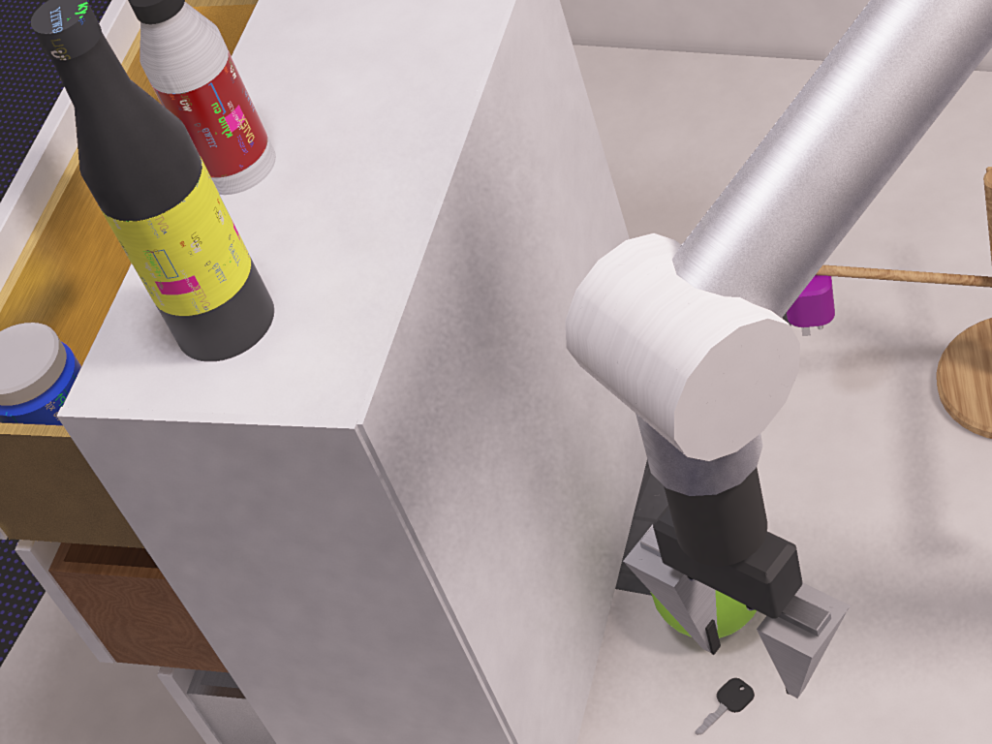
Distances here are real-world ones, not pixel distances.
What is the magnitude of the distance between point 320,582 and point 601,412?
0.338 m

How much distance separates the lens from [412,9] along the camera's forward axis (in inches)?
49.82

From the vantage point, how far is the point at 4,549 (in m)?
2.733

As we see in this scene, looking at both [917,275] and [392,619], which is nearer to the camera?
[392,619]

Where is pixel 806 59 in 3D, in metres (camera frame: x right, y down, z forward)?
(0.294, -0.296, 1.831)

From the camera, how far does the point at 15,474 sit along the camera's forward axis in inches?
46.86

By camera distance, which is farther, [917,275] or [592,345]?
[917,275]

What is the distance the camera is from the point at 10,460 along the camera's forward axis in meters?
1.179

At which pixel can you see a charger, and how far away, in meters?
(813, 305), 1.431 meters

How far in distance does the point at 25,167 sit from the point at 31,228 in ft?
0.135

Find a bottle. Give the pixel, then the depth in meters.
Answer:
(156, 194), 1.004 meters

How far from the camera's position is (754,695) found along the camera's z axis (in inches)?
54.92

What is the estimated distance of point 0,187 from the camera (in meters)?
3.280

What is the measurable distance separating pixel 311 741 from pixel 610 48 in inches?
32.87

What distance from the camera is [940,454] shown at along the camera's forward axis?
1492mm

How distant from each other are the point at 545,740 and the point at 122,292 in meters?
0.440

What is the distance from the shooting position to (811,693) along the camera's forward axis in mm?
1386

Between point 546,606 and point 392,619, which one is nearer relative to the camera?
point 392,619

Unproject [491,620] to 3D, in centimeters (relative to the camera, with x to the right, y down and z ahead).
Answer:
(-0.3, 15.9, 123.4)
